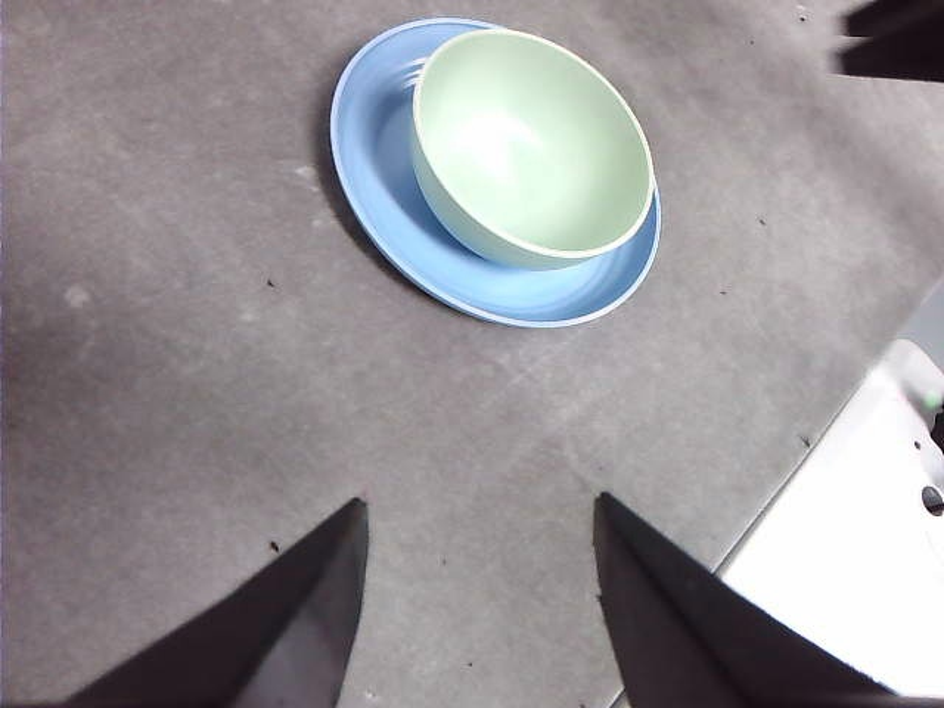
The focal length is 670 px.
Prompt: Seen in this image, does the gripper lie left or right of the green bowl located at <533, 161>?
Response: left

Prompt: Should the gripper translate right or left in the image frame to decrease separation from the blue plate located at <372, 109>?
Response: left

